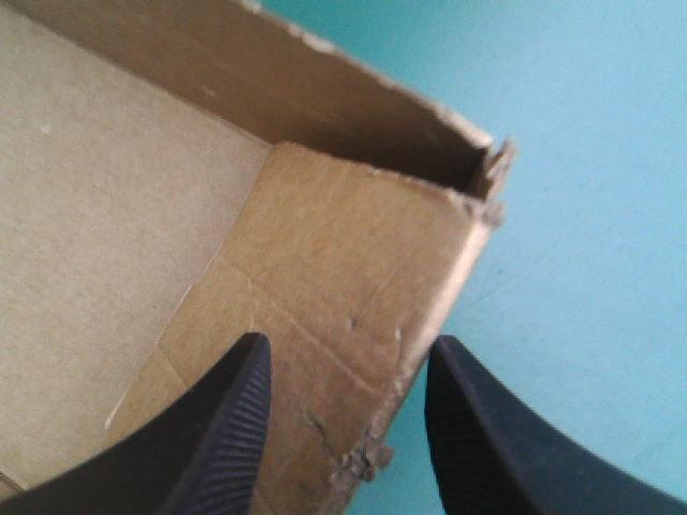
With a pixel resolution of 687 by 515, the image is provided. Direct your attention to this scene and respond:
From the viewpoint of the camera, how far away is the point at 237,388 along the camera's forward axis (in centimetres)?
9.2

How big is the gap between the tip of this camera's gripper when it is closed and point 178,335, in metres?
0.110

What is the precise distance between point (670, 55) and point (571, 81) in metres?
0.042

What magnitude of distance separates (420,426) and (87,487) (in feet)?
0.573

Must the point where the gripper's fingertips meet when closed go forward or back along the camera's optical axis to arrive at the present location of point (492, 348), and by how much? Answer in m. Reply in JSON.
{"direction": "forward", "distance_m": 0.097}

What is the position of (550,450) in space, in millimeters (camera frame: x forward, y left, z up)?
(76, -29, -31)

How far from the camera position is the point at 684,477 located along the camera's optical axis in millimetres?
207

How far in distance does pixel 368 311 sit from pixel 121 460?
65 millimetres

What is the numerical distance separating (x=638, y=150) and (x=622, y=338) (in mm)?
78

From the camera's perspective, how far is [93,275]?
0.750 feet

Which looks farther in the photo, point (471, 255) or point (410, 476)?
point (410, 476)

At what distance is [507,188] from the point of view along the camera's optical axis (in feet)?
0.746

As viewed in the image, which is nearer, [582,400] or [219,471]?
[219,471]

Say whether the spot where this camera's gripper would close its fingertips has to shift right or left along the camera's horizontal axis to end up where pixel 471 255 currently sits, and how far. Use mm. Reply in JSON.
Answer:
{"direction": "right", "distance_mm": 26}

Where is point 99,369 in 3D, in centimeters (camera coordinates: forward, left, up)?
(22.3, 10.2, -5.7)

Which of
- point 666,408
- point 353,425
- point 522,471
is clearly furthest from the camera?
point 666,408

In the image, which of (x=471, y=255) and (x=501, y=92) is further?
(x=501, y=92)

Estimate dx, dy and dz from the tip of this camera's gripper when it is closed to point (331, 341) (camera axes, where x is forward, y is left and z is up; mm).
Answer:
(7, 4, 5)

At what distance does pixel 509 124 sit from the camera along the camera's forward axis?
23.0 cm

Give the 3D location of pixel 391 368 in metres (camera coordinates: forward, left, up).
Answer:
(0.111, -0.010, -0.029)

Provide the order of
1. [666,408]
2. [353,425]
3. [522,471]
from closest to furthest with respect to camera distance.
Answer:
[522,471]
[353,425]
[666,408]

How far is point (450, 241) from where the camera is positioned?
0.375ft

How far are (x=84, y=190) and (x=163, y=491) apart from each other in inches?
7.92

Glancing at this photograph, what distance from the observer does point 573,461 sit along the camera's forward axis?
0.073 metres

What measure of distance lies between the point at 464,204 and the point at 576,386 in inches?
5.45

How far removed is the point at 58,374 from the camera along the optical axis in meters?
0.224

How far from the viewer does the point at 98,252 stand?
230mm
